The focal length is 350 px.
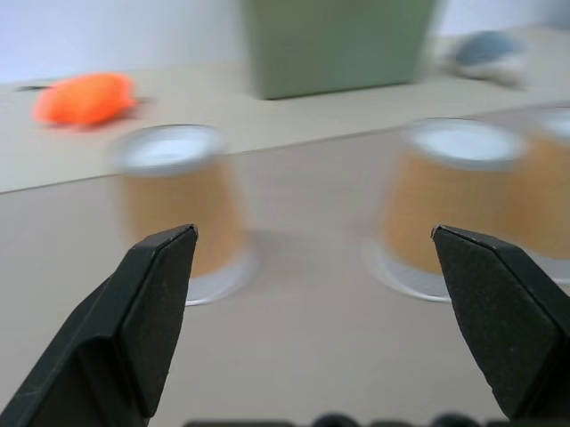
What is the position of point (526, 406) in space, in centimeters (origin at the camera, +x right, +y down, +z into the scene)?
(4.6, 3.6, 6.6)

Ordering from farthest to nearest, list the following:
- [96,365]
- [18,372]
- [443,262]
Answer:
[18,372]
[443,262]
[96,365]

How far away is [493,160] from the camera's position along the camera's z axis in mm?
159

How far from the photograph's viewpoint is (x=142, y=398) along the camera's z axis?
0.218 ft

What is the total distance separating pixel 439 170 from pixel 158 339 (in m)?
0.149

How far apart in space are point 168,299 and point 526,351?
73mm

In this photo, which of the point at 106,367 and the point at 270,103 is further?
the point at 270,103

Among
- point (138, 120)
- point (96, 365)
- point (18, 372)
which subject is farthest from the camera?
point (138, 120)

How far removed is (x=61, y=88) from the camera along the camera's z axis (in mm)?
414

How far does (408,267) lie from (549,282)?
0.148 m

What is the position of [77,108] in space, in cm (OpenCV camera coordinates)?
(-24.0, -12.4, 40.2)

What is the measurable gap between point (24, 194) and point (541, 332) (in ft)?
1.198

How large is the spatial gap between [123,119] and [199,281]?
0.313 meters

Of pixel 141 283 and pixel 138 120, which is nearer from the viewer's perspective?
pixel 141 283

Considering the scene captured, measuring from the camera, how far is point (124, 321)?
6.1cm

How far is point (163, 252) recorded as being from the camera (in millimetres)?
77

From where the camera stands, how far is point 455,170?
16.6 centimetres

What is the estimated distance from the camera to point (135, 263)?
7.2cm

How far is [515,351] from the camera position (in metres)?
0.068

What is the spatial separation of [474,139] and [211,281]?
0.532 ft

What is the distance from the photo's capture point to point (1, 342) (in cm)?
18.2

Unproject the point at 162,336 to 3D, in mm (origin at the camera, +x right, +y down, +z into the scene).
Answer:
(-27, 26, 76)

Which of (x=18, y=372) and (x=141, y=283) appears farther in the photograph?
(x=18, y=372)
